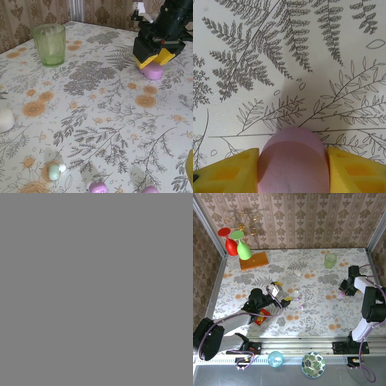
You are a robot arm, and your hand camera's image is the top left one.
the pale green earbud at (54, 170) depth (from camera):
10.3 inches
depth reading for the pink earbud at (97, 189):
9.6 inches
depth separation the spot at pixel (15, 157) to the spot at pixel (80, 69):
8.0 inches
the spot at pixel (92, 13) camera range:
31.8 inches
